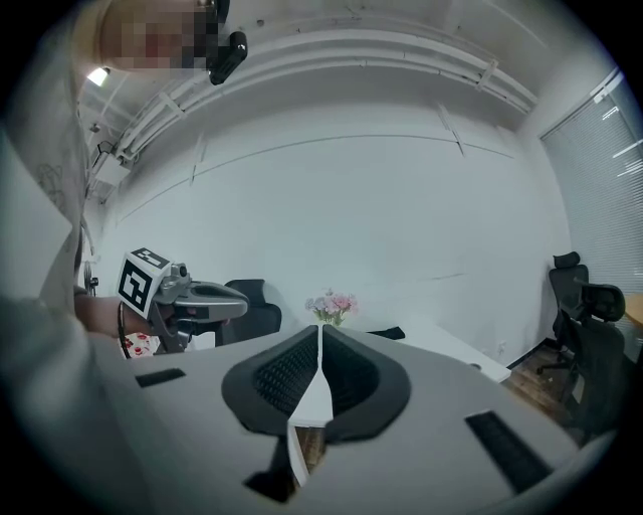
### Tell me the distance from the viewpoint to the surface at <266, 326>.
around 0.769 m

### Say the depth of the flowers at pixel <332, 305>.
around 0.612 m

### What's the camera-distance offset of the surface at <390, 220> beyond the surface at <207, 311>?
around 0.675 m

